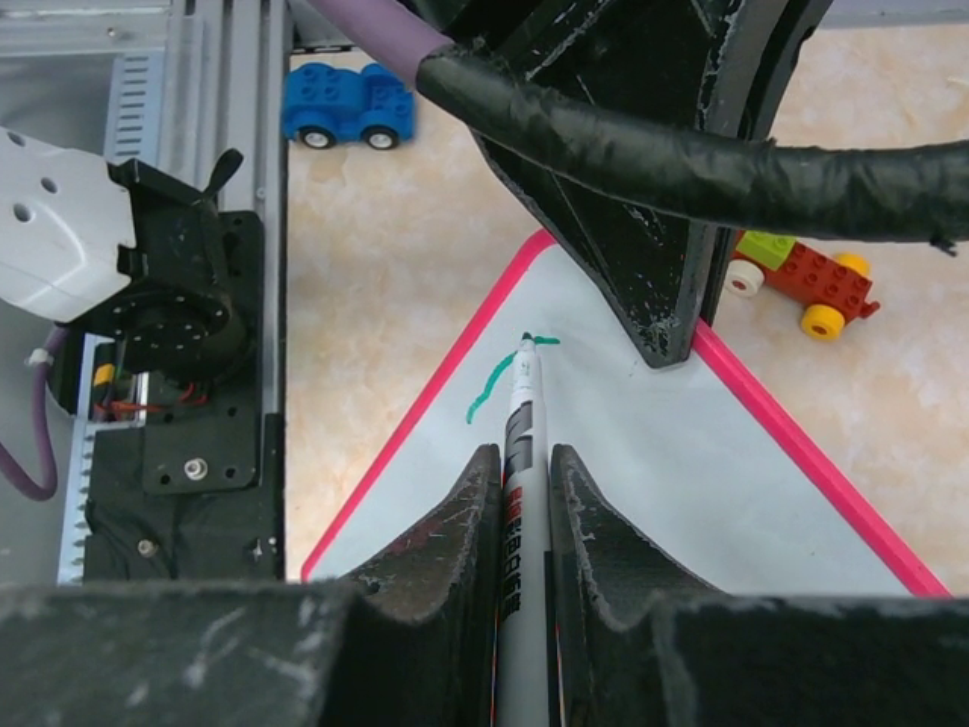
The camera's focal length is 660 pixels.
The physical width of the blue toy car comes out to 5 centimeters.
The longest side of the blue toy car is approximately 9 centimeters.
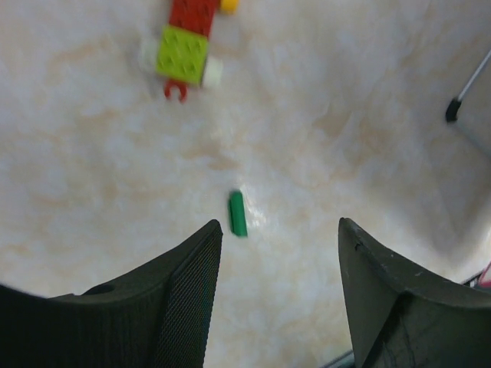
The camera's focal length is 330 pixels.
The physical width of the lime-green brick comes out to 3 centimeters.
